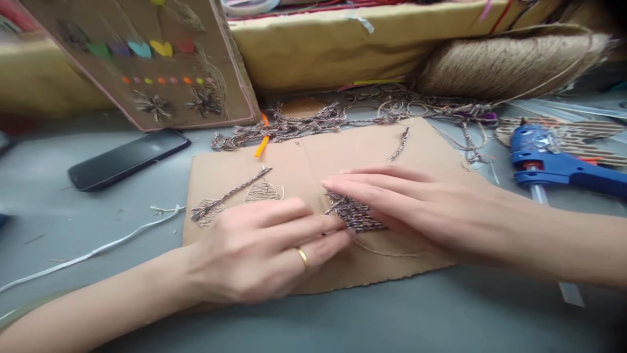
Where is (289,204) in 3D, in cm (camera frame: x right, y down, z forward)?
(-1.5, 2.3, 9.9)

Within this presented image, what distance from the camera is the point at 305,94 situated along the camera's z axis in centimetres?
30.3

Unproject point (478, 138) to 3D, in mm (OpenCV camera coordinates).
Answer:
(226, -69, 212)

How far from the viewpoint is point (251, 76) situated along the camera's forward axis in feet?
0.779

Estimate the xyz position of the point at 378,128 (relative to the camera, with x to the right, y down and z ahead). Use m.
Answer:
(0.093, -0.092, 0.219)

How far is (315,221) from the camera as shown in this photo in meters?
0.099

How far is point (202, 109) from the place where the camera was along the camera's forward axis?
235 mm

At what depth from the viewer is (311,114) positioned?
0.245 metres

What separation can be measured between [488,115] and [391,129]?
13.7 cm

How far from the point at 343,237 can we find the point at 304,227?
0.036 m

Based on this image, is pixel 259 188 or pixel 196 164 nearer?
pixel 259 188

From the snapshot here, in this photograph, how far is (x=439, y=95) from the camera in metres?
0.243

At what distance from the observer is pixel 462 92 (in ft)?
0.736

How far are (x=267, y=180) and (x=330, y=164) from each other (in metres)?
0.080

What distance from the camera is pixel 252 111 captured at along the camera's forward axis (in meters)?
0.241

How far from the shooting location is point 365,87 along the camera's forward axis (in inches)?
11.16

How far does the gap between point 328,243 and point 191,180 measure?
19.8 centimetres

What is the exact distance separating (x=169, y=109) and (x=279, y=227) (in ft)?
0.988
